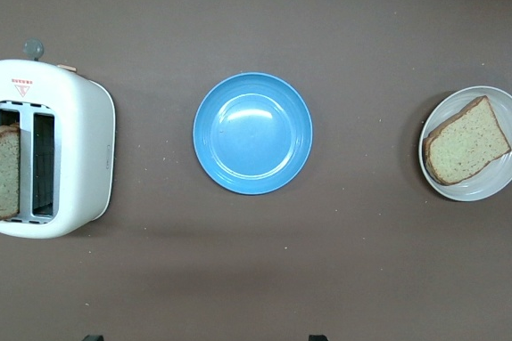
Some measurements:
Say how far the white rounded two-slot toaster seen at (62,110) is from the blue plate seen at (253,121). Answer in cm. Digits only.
29.6
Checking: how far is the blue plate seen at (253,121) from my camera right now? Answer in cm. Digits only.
58.4
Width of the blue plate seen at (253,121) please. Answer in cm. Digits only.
19.6
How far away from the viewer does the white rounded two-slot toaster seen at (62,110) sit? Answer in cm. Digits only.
41.9
